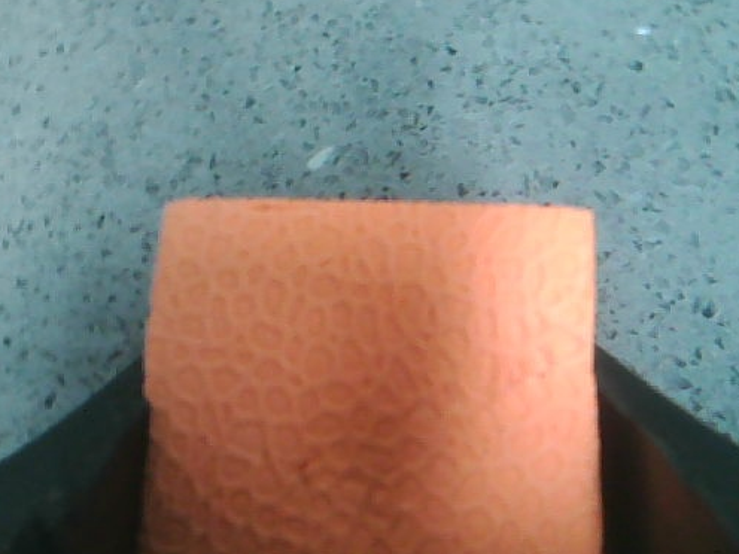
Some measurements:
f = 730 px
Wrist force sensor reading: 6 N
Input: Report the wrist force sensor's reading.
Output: 6 N
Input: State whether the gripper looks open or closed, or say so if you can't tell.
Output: I can't tell for sure, because the gripper's jaws aren't clearly visible.
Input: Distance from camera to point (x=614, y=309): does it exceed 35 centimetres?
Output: No
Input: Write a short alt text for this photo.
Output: Textured orange block above a speckled surface
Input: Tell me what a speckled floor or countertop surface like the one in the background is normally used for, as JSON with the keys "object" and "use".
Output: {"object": "speckled surface", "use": "walking on or placing things on"}
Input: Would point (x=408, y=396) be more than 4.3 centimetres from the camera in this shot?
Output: Yes
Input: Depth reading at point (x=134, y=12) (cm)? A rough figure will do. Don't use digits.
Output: Eighteen centimetres
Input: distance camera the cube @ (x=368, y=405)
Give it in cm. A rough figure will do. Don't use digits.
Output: Nine centimetres
